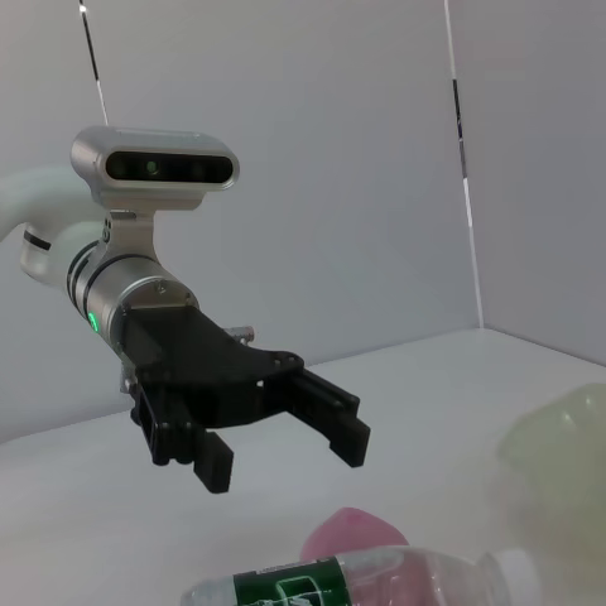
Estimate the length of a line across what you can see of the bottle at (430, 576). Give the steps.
Actual span ≈ 14.9 cm
Edge pixels: (234, 576), (537, 576)
Span in pixels = 537 - 234 = 303 px
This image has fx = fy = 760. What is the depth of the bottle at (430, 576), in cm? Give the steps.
Distance from the camera = focal length * actual span / span in pixels = 760 * 14.9 / 303 = 37.4 cm
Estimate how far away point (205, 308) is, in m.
0.870
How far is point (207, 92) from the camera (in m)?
0.819
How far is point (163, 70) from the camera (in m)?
0.807
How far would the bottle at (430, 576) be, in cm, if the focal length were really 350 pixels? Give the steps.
Distance from the camera = focal length * actual span / span in pixels = 350 * 14.9 / 303 = 17.2 cm
